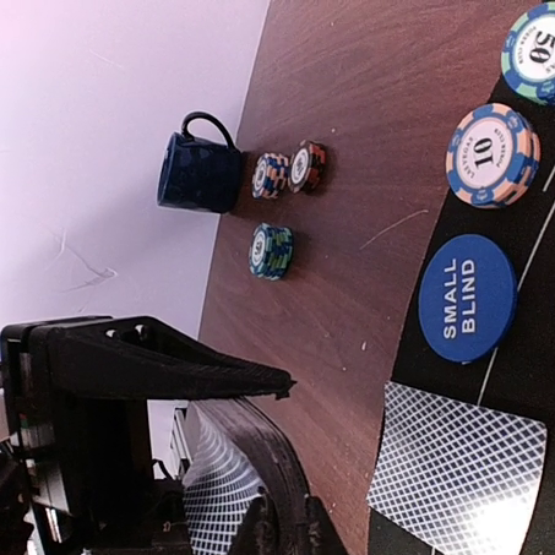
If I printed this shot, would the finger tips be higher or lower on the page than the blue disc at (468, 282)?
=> Lower
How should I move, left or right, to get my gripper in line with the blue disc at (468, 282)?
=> Right
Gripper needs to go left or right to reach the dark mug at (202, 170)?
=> Left
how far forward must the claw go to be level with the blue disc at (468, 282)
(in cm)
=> 7.2 centimeters
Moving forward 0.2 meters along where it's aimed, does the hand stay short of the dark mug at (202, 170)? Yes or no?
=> Yes
